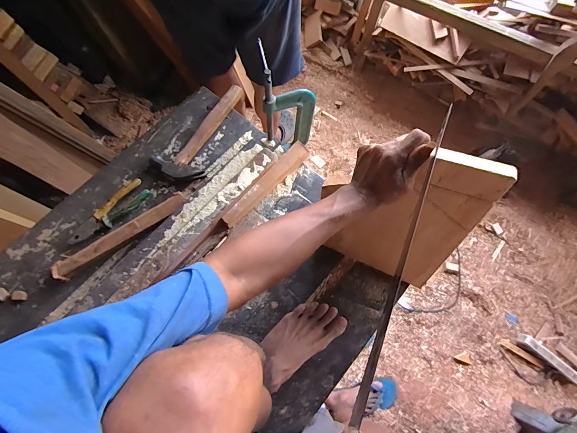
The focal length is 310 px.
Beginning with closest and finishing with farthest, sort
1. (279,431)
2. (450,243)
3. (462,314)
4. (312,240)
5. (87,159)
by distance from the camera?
(312,240) < (450,243) < (279,431) < (462,314) < (87,159)

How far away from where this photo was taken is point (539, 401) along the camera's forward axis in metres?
1.218

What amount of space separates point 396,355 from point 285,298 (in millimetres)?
809

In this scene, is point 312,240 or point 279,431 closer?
point 312,240

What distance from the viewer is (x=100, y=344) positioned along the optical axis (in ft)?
0.743

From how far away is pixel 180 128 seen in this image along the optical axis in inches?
31.12

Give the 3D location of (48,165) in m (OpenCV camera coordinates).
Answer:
(-0.952, -0.203, 1.236)

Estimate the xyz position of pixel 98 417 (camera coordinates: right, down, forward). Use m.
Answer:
(-0.118, 0.125, 0.193)

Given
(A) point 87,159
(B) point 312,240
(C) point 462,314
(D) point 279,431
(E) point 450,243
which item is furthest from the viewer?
(A) point 87,159

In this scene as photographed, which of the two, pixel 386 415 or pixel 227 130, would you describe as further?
pixel 386 415

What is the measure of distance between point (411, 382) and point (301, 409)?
2.501 ft

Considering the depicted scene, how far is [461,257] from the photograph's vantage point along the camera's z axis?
4.488 ft

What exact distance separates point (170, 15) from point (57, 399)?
998mm

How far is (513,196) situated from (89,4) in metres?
2.070

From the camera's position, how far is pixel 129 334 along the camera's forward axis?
23.8 centimetres

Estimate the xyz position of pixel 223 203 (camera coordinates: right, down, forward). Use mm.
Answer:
(-139, -28, 663)

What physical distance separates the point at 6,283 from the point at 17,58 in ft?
3.573

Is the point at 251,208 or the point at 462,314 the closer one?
the point at 251,208

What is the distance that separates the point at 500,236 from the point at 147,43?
72.20 inches

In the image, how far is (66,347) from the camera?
0.685 ft

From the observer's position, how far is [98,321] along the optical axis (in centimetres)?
23.8

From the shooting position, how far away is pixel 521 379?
1.239 m

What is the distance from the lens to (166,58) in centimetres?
152.2
